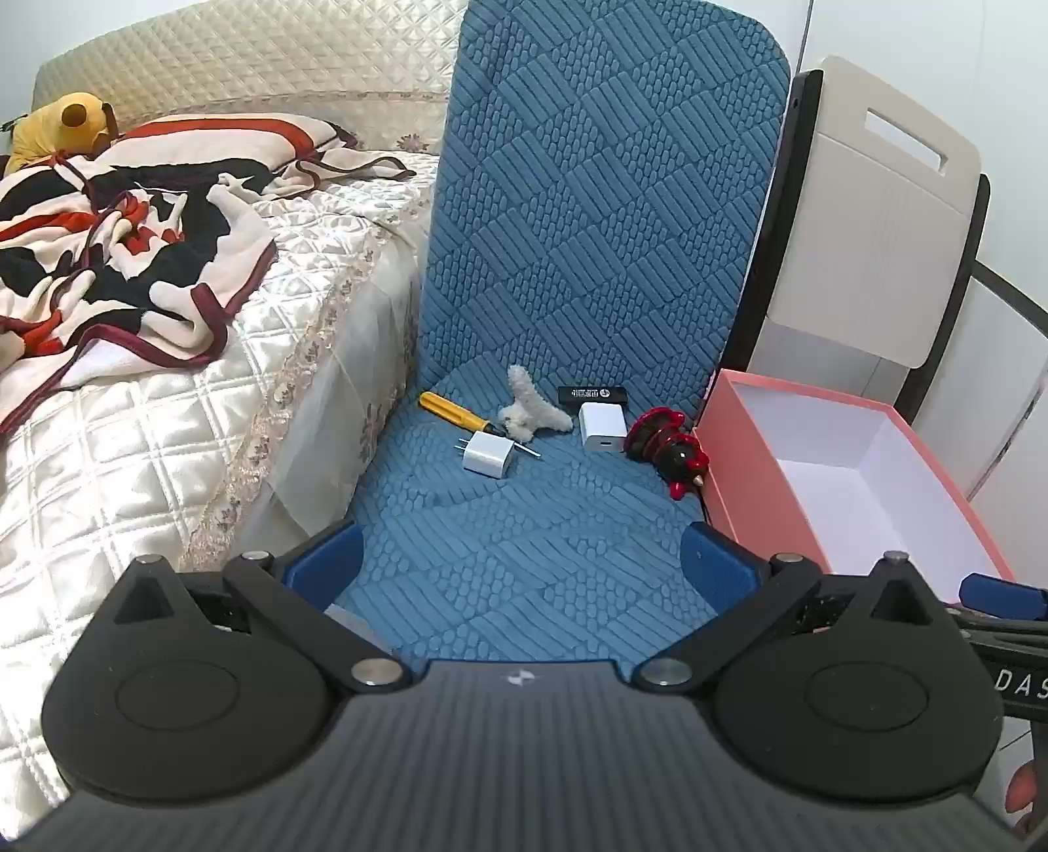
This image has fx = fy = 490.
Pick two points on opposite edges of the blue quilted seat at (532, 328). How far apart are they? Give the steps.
Actual span ≈ 37.5 cm
Endpoints: (420, 313), (718, 355)
Span in pixels = √((718 - 420)² + (355 - 313)²) = 301 px
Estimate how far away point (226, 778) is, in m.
0.035
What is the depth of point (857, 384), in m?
0.823
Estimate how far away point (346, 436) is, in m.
0.448
